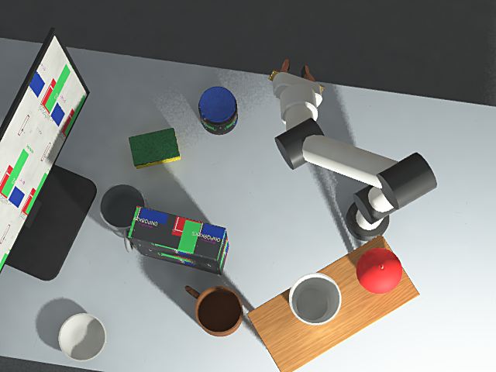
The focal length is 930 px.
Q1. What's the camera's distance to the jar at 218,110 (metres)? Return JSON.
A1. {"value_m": 1.80}

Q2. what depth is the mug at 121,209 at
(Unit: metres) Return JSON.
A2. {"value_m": 1.85}

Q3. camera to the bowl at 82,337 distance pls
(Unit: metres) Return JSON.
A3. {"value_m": 1.80}

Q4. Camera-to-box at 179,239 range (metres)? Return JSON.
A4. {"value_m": 1.64}

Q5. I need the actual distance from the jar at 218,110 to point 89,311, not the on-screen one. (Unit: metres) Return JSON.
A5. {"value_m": 0.46}

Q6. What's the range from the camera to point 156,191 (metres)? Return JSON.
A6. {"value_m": 1.87}

